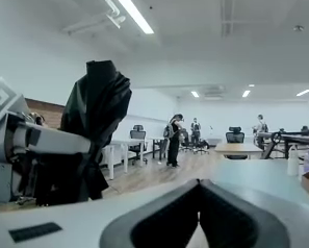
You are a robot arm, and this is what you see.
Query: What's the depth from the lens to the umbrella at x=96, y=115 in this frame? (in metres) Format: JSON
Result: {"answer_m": 0.22}
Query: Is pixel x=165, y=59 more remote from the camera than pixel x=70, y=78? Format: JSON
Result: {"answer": true}
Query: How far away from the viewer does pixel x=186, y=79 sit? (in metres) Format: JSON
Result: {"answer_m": 3.63}
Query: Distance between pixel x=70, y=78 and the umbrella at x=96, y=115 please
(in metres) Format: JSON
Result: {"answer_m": 3.49}
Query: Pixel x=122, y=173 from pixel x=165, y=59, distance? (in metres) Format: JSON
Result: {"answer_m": 3.05}
